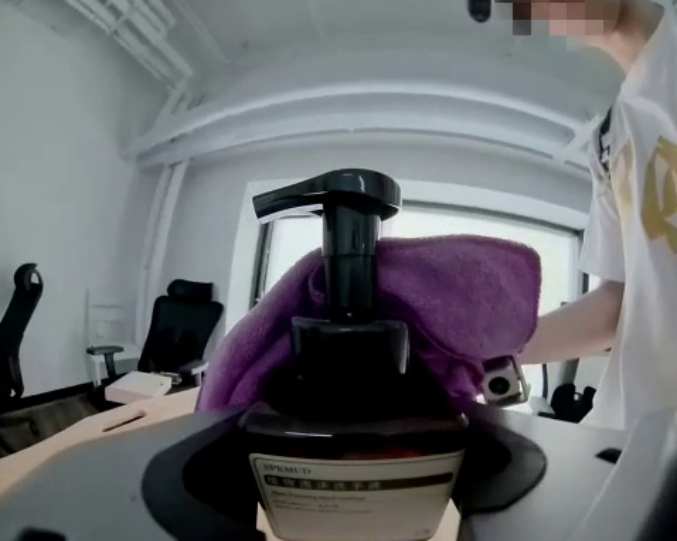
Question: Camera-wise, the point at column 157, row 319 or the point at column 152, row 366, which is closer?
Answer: the point at column 152, row 366

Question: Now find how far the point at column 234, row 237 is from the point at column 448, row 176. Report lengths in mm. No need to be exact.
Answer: 1410 mm

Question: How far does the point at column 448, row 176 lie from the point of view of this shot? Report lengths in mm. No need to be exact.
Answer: 1125 mm

